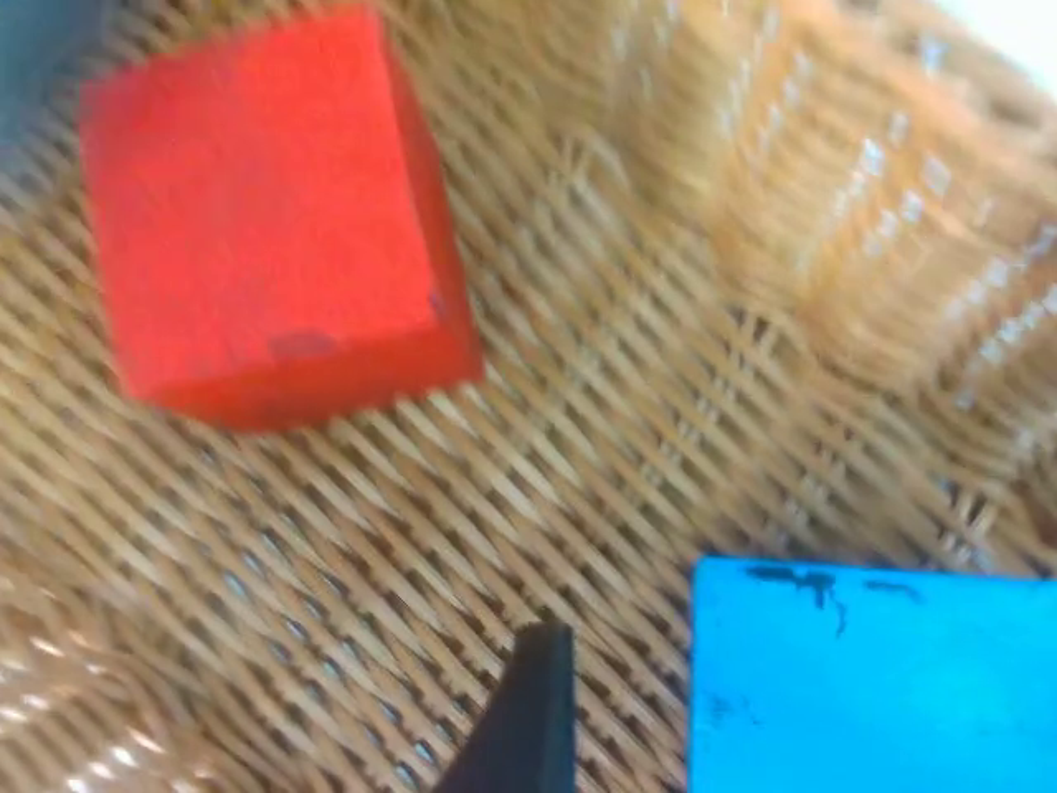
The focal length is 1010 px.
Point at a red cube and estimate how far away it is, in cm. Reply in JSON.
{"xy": [266, 213], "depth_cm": 14.9}
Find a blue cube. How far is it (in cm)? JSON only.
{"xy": [859, 678], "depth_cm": 13.3}
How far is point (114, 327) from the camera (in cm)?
15.0
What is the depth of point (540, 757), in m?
0.085
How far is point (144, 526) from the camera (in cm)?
19.8
